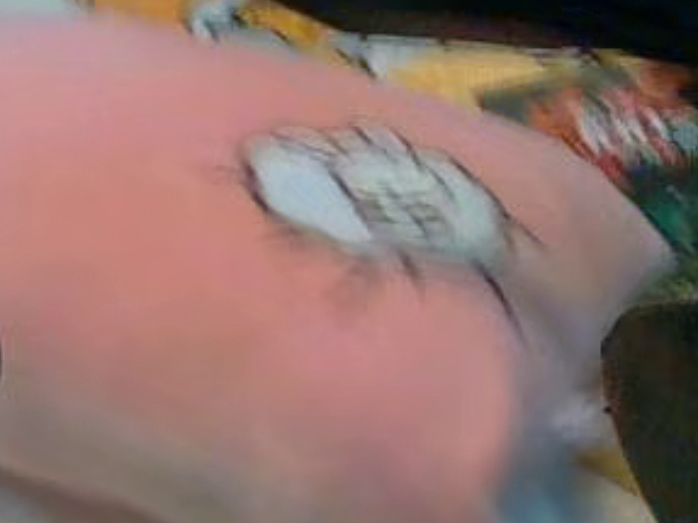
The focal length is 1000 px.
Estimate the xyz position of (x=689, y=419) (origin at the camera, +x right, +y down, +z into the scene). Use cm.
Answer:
(3.0, 1.4, 9.3)

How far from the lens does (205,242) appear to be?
28.1 centimetres

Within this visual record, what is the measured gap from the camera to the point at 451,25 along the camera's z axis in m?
0.117

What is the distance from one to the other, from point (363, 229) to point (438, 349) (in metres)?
0.047

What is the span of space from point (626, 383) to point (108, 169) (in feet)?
0.748

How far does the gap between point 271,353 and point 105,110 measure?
4.82 inches

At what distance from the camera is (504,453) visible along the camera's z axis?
0.799 feet

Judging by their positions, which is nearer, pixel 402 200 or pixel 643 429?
pixel 643 429

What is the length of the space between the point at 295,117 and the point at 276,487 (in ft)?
0.453

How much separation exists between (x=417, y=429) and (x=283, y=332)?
0.043 meters

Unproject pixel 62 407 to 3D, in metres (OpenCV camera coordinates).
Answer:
(-0.082, 0.042, 0.275)

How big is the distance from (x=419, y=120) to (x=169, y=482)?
162 mm

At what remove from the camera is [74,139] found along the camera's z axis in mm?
318

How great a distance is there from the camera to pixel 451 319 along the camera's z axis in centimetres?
26.8

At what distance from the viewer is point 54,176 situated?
1.003ft

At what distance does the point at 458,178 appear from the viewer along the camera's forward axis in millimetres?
324

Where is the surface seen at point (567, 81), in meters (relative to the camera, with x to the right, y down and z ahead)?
(0.133, -0.111, 0.625)

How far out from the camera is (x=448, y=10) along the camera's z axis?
0.115m

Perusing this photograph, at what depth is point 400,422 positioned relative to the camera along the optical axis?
24.7 cm
